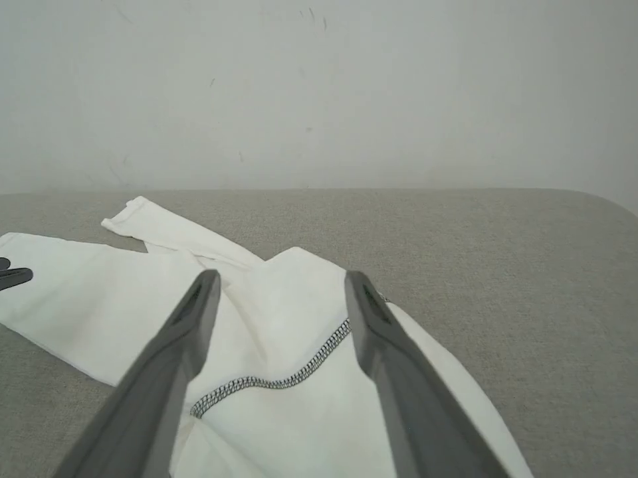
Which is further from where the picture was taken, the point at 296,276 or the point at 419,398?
the point at 296,276

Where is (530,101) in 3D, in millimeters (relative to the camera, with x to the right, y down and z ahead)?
(326, -213, 533)

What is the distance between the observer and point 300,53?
485 millimetres

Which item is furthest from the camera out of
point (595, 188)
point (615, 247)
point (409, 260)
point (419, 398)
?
point (595, 188)

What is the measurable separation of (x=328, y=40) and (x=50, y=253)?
45.9 cm

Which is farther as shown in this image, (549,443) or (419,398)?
(549,443)

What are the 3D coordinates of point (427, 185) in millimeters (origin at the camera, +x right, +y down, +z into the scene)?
(197, -99, 627)

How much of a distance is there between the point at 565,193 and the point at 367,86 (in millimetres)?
322

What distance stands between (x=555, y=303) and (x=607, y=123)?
1.430 ft

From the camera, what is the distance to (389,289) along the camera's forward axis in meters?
0.30

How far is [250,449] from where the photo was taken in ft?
0.58

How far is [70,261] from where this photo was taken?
318mm

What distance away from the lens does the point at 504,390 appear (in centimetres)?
23.2

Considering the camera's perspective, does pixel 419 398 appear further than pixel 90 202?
No

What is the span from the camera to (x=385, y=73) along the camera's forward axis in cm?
50.5

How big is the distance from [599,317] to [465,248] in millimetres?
119

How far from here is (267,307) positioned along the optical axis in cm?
24.9

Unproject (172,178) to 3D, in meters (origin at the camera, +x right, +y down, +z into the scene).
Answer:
(-0.289, -0.120, 0.619)

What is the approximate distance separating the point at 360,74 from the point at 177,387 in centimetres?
53.0

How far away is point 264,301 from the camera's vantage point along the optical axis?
254 millimetres

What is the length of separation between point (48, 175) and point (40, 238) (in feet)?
1.23

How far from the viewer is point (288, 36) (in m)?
0.47

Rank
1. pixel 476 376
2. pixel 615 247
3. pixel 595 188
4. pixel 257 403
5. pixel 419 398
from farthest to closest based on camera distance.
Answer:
pixel 595 188 > pixel 615 247 > pixel 476 376 > pixel 257 403 > pixel 419 398
